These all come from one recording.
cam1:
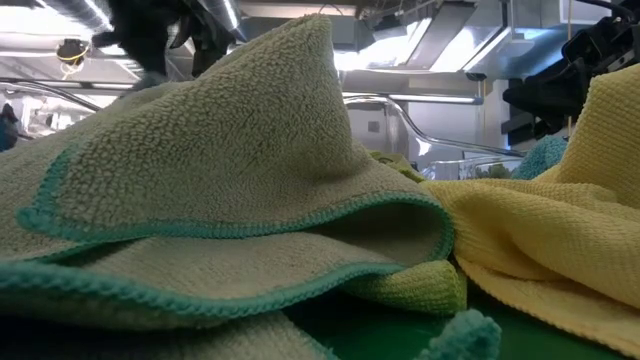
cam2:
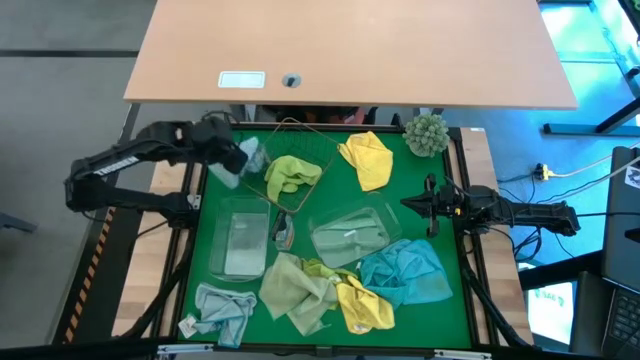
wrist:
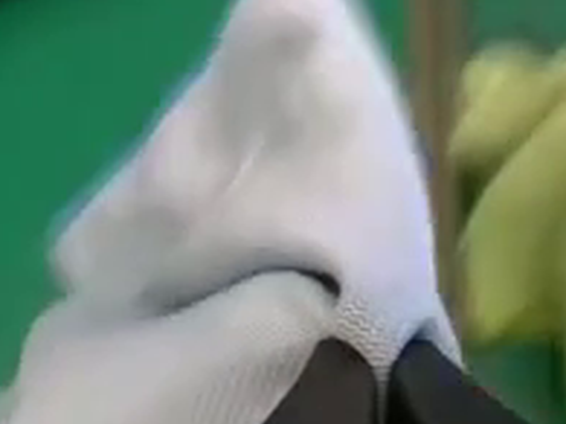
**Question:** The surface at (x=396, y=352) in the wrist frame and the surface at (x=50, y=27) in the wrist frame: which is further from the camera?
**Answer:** surface at (x=50, y=27) in the wrist frame

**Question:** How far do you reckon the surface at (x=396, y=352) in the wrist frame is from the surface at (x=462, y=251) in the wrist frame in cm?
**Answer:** 23.0

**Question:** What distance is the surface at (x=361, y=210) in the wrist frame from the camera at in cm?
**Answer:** 10.9

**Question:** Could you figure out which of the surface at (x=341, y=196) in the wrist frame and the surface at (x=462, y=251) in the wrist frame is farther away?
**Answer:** surface at (x=462, y=251) in the wrist frame

